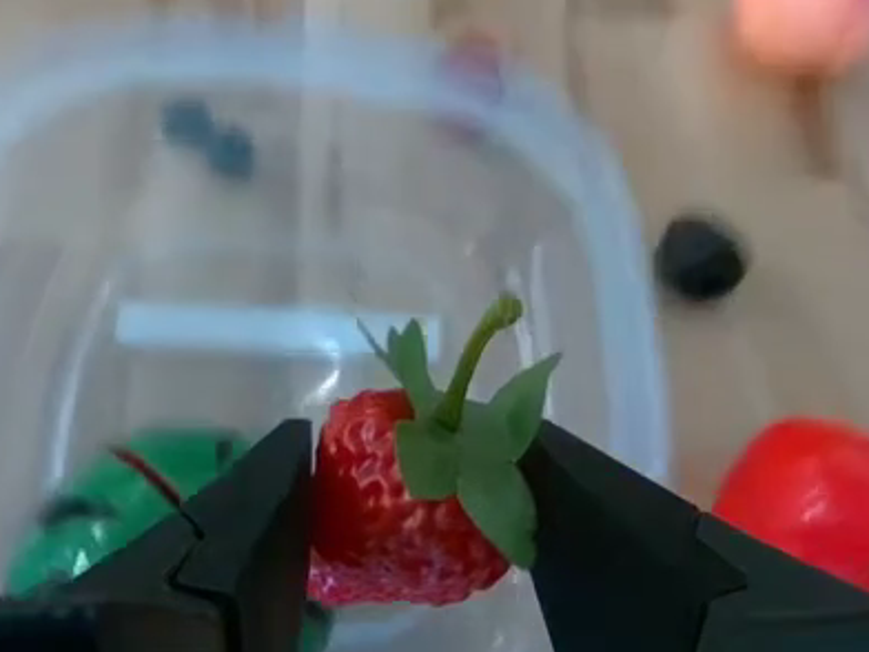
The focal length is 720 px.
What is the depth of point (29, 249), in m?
0.201
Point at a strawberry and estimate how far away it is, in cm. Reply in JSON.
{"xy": [424, 504], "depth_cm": 9.3}
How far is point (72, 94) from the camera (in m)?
0.220
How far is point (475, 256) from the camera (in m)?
0.208
